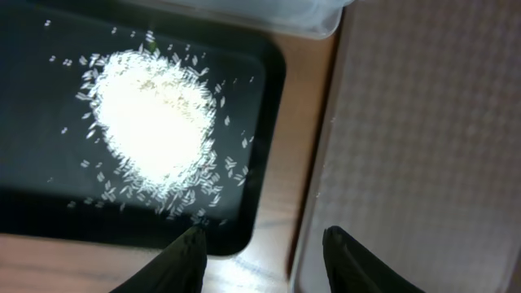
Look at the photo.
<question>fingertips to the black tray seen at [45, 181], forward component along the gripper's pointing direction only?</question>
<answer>4.8 inches.</answer>
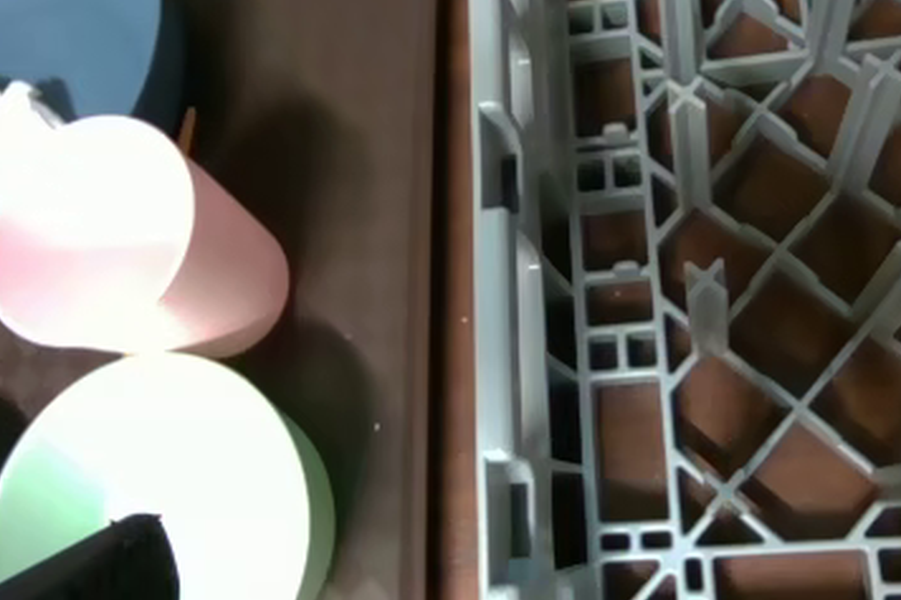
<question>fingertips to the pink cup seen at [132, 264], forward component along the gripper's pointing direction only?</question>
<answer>7.7 inches.</answer>
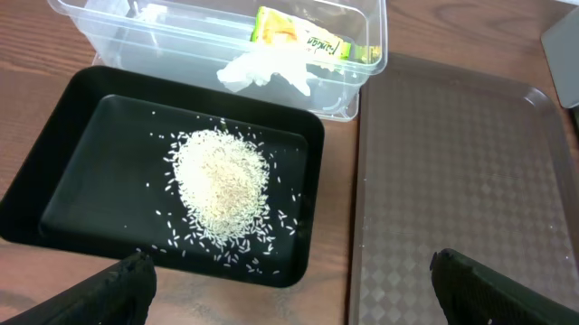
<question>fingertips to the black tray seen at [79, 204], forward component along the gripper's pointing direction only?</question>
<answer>6.8 inches.</answer>
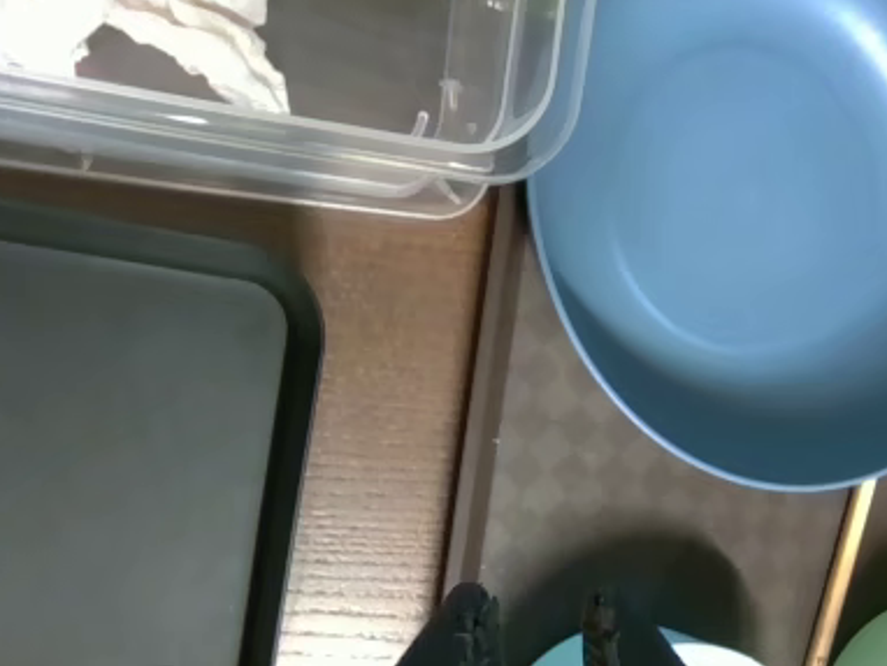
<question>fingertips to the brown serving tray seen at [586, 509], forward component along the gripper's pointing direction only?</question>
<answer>6.1 inches.</answer>
